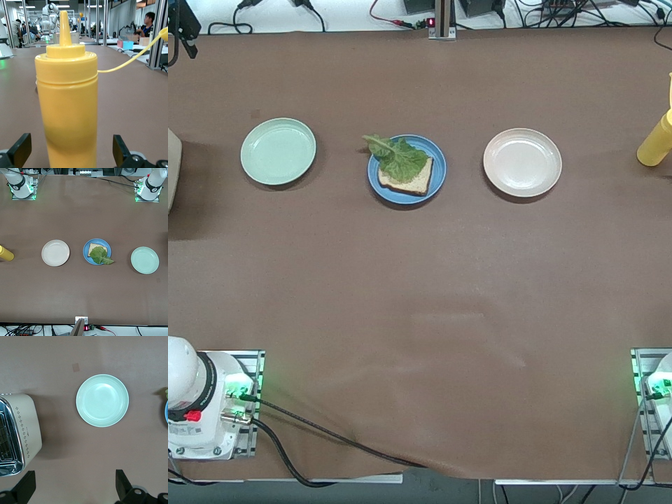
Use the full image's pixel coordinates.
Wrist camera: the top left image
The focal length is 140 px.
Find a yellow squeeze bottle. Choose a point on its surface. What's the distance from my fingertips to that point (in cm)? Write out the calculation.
Where the fingertips would meet: at (73, 137), depth: about 16.4 cm
Yellow squeeze bottle: at (67, 108), depth: about 12.2 cm
Forward = object depth - fingertip depth = 12.2 - 16.4 = -4.2 cm
Right of the fingertips: about -0.2 cm
Down from the fingertips: about -4.1 cm
Total distance = sqrt(forward^2 + right^2 + down^2) = sqrt((-4.2)^2 + (-0.2)^2 + (-4.1)^2) = 5.9 cm
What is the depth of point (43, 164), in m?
0.21
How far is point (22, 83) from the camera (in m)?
0.54
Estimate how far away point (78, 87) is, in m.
0.12
